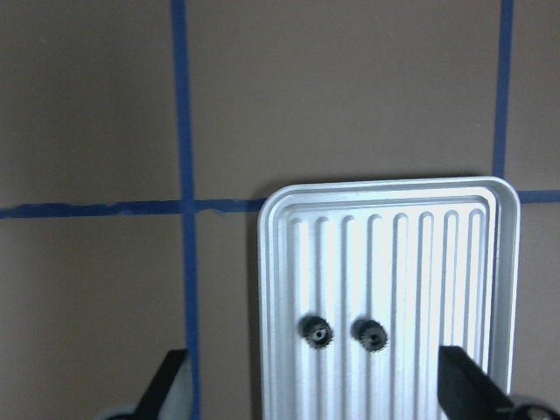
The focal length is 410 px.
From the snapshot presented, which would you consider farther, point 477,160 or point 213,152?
point 477,160

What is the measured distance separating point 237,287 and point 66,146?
0.154 metres

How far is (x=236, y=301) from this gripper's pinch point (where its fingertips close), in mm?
151

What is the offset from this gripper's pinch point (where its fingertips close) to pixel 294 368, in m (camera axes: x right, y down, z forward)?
(-0.002, 0.065, 0.154)

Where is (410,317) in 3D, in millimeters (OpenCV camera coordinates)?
(101, 84, 318)

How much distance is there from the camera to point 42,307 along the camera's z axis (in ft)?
0.953

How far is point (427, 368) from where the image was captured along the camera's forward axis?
0.325 metres

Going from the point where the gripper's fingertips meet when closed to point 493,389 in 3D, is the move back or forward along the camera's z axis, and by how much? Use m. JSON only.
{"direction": "back", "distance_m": 0.047}

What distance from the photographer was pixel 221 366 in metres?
0.309

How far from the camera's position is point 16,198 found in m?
0.280

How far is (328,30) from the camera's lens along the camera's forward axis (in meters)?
0.286

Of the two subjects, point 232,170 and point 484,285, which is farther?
point 484,285

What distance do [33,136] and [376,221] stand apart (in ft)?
0.816

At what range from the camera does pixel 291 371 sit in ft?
1.029

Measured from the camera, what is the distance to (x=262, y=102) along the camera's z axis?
0.288 meters

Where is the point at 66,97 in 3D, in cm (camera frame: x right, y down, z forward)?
(-14.5, -7.6, 27.5)

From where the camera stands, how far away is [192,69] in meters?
0.280

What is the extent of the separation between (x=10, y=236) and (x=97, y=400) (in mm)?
135

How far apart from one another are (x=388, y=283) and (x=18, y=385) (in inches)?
11.20

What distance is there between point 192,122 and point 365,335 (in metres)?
0.200

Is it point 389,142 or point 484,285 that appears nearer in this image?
point 389,142

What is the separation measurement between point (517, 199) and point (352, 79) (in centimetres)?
15.3

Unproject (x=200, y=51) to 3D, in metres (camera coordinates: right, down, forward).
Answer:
(-0.056, -0.109, 0.279)

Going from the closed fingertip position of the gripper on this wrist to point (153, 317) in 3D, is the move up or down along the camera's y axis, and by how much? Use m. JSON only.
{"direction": "down", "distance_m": 0.021}

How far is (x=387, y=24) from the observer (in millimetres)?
289
